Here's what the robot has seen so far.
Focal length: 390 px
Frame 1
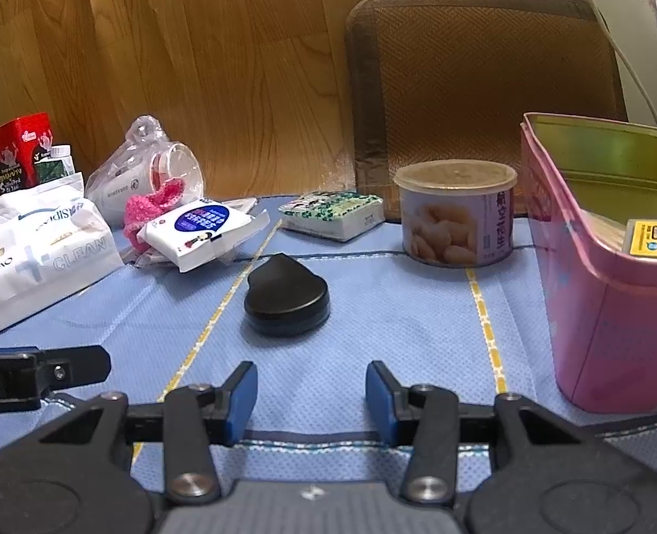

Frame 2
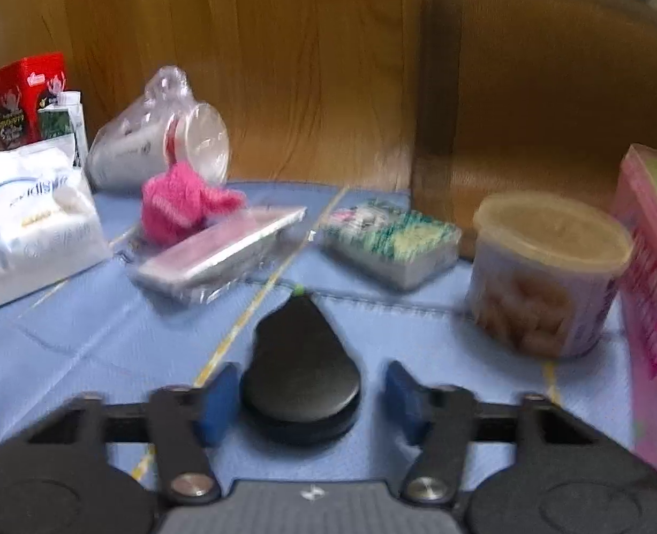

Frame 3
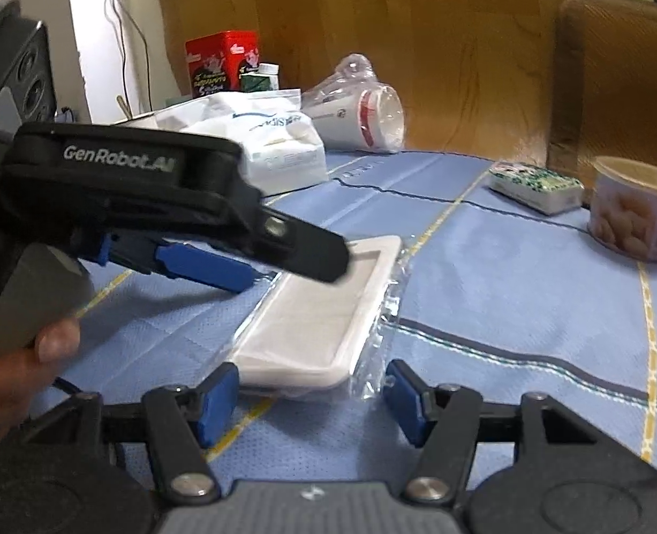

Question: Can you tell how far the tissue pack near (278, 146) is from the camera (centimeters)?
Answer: In this image, the depth of the tissue pack near (278, 146) is roughly 36.7 centimeters.

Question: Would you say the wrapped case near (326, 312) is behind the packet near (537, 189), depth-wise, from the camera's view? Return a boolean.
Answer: false

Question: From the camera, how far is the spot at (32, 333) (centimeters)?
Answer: The spot at (32, 333) lies at roughly 12.4 centimeters from the camera.

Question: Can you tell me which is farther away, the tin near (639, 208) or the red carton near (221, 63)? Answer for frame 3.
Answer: Of the tin near (639, 208) and the red carton near (221, 63), the one farther from the camera is the red carton.

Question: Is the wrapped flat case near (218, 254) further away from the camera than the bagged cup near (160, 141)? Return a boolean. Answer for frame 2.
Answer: false

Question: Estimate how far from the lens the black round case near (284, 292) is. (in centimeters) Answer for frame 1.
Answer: The black round case near (284, 292) has a depth from the camera of 23.1 centimeters.

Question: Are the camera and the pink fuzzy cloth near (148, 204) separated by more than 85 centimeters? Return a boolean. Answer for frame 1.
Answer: false

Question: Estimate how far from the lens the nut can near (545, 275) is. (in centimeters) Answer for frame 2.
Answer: Relative to the camera, the nut can near (545, 275) sits at a depth of 15.9 centimeters.

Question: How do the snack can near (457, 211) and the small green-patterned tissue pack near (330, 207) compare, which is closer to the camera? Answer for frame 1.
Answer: Looking at the snack can near (457, 211) and the small green-patterned tissue pack near (330, 207), what sits nearer the lens is the snack can.

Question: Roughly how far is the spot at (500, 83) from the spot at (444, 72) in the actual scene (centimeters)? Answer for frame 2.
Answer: The spot at (500, 83) and the spot at (444, 72) are 5.5 centimeters apart.

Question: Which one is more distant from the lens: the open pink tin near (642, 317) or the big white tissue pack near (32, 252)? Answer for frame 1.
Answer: Seen from the camera, of the open pink tin near (642, 317) and the big white tissue pack near (32, 252) the further one is the big white tissue pack.

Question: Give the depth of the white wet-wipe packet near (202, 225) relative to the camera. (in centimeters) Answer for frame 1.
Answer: The white wet-wipe packet near (202, 225) sits 31.3 centimeters from the camera.

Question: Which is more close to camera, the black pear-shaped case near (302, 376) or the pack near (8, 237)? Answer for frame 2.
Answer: Out of the black pear-shaped case near (302, 376) and the pack near (8, 237), closest to the camera is the black pear-shaped case.

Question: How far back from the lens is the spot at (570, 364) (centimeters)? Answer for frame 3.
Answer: The spot at (570, 364) sits 15.9 centimeters from the camera.

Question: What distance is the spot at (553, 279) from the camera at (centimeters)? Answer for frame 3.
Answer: The picture puts the spot at (553, 279) at a depth of 22.0 centimeters.

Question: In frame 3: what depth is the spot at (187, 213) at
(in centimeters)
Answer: Along the camera's viewing axis, the spot at (187, 213) is 9.4 centimeters out.

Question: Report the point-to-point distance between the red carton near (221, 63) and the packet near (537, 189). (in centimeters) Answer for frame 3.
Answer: As the crow flies, the red carton near (221, 63) to the packet near (537, 189) is 46.8 centimeters.

